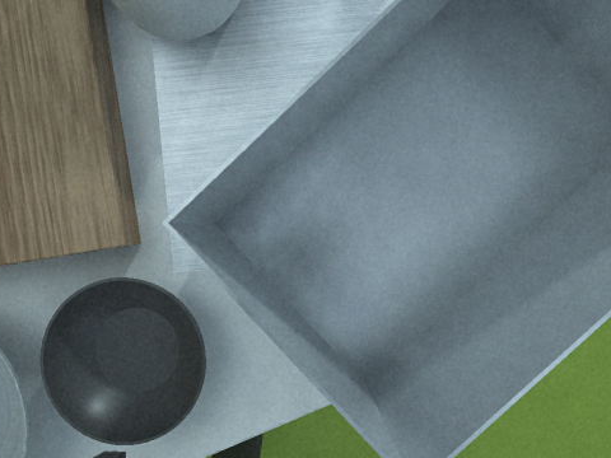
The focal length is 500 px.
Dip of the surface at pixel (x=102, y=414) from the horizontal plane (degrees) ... 52
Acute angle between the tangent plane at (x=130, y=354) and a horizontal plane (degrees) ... 0
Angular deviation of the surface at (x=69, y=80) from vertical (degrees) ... 90
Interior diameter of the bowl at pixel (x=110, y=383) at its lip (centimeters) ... 9.4
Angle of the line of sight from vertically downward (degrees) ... 2
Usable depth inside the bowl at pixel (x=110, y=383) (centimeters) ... 2.8
